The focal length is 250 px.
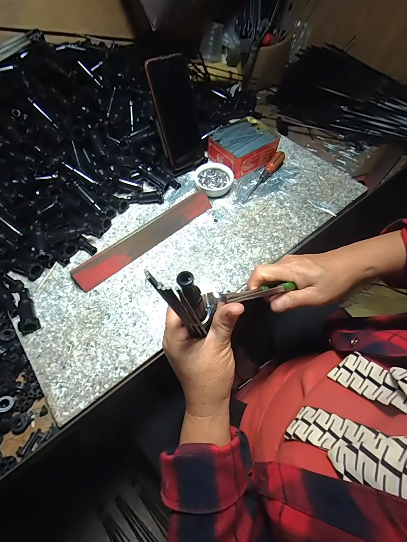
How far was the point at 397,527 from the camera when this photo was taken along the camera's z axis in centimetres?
13.7

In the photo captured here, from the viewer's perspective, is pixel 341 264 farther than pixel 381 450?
Yes

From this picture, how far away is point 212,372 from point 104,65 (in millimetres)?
623

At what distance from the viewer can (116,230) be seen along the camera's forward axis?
0.44 m

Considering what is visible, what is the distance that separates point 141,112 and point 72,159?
175 mm

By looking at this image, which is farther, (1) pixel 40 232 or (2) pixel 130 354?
(1) pixel 40 232

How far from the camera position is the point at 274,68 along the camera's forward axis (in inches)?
26.22

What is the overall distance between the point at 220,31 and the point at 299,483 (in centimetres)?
87.0

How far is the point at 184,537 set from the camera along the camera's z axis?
211 mm

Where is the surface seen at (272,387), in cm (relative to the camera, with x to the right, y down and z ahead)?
(11.0, 18.6, 39.9)

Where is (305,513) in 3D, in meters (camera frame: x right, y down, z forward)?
(0.074, 0.176, 0.181)

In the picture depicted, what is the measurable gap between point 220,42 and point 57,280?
0.70 metres

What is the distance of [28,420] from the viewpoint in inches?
12.06

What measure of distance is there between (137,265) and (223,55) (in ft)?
2.18

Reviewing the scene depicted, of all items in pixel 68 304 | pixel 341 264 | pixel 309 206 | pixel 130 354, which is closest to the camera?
pixel 341 264

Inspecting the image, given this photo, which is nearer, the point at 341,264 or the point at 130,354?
the point at 341,264

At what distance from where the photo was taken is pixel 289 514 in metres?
0.19

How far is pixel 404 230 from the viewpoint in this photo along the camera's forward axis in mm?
307

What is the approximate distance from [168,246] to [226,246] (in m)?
0.10

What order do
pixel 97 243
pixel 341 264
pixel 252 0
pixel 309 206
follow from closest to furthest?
pixel 341 264
pixel 97 243
pixel 309 206
pixel 252 0

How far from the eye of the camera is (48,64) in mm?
467

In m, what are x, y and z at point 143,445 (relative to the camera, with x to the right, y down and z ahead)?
(-0.107, 0.313, 0.445)

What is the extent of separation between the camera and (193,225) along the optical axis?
44.2 cm
